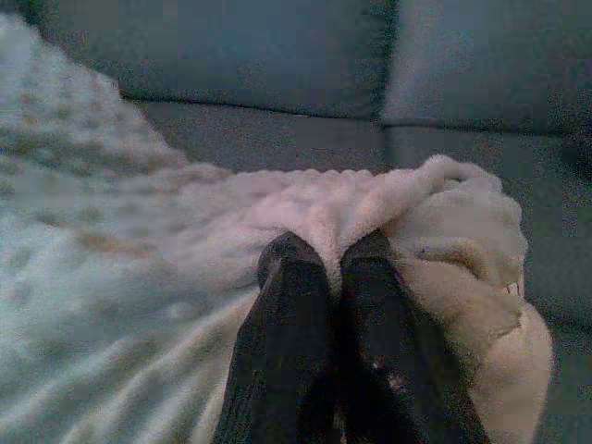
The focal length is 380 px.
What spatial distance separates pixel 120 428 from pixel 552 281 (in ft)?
1.193

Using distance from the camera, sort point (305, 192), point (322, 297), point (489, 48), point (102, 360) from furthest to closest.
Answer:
1. point (489, 48)
2. point (305, 192)
3. point (102, 360)
4. point (322, 297)

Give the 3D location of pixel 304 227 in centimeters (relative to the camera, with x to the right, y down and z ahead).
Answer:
(0.2, 0.2, 9.3)

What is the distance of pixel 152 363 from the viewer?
9.1cm

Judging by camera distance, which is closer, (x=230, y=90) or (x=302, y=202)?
(x=302, y=202)

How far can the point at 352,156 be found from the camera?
49.0 centimetres

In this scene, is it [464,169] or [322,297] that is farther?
[464,169]

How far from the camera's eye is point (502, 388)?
0.070 metres

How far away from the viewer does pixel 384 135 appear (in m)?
0.538

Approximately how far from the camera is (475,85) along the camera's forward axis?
0.508 metres

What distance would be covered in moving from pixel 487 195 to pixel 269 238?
3.08 inches

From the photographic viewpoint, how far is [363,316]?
0.066 m

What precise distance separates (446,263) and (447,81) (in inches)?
19.33

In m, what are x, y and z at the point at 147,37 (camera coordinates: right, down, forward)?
(-0.220, -0.267, 0.555)

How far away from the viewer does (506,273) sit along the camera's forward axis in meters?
0.110

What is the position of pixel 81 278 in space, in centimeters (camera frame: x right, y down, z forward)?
(-5.4, 1.6, 9.6)

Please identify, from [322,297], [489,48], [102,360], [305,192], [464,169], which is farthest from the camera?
[489,48]

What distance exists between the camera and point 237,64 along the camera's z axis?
0.551 metres

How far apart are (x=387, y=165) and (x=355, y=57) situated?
6.79 inches

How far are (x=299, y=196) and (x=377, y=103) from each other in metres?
0.490

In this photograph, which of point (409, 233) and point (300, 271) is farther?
point (409, 233)

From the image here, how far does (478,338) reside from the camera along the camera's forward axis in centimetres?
7.3
